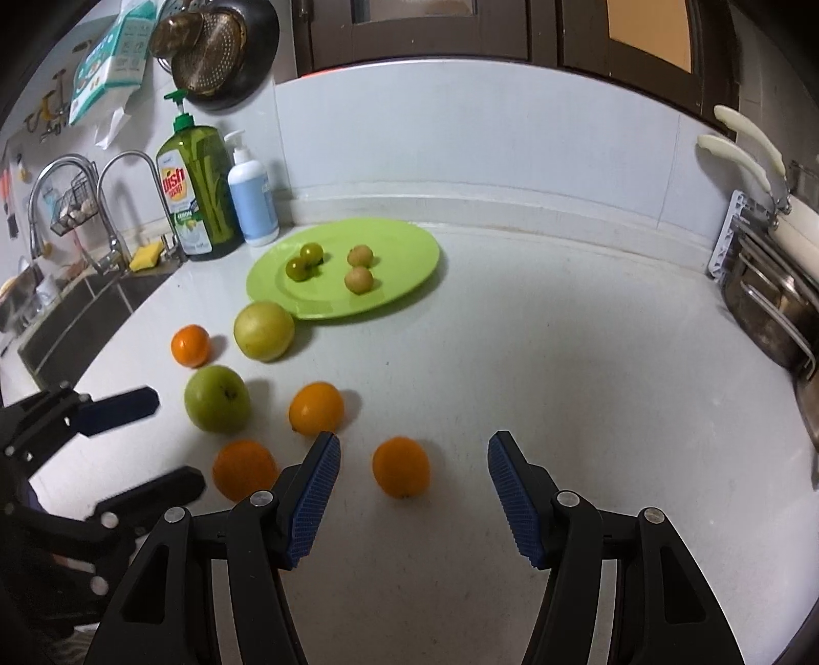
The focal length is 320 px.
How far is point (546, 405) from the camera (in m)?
0.211
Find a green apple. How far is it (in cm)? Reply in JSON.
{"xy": [217, 398], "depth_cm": 17.7}
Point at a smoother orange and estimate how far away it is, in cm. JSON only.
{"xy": [399, 460], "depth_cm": 15.9}
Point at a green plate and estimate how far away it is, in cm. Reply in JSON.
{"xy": [405, 250], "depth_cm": 35.8}
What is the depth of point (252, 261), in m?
0.397
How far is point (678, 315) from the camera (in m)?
0.281
